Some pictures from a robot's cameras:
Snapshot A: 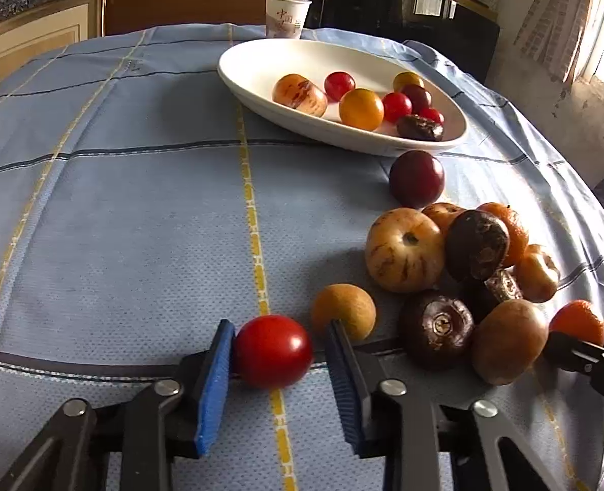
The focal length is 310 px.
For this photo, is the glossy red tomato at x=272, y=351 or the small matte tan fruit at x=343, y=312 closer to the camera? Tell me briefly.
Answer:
The glossy red tomato, it seems.
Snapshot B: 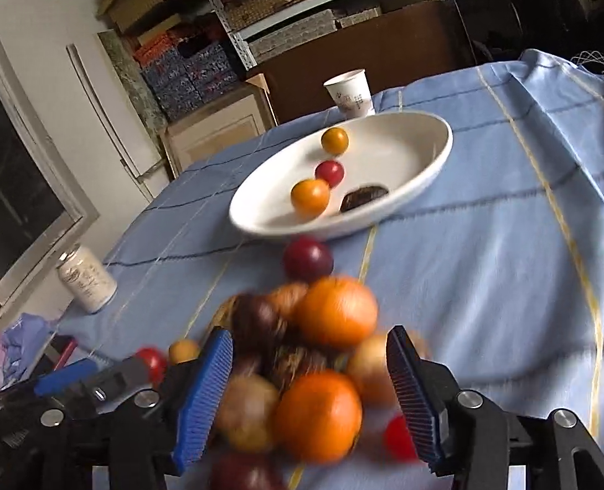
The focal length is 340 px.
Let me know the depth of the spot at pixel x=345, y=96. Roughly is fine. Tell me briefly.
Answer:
The camera is 0.52 m from the spot at pixel x=345, y=96.
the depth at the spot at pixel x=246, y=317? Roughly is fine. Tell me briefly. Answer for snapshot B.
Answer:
Looks like 0.20 m.
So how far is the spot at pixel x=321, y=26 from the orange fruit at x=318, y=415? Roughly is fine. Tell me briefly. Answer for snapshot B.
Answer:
roughly 1.46 m
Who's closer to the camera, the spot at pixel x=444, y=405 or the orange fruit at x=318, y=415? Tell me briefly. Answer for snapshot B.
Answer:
Should be the spot at pixel x=444, y=405.
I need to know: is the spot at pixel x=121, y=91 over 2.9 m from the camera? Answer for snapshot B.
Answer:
No
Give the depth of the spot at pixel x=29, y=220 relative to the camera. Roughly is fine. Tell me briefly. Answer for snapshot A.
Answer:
About 0.15 m from the camera.
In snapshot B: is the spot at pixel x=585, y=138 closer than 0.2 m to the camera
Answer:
No
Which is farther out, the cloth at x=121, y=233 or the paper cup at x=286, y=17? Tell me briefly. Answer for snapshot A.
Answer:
It's the paper cup.
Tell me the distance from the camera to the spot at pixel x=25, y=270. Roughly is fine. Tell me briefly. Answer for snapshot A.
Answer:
About 0.13 m.
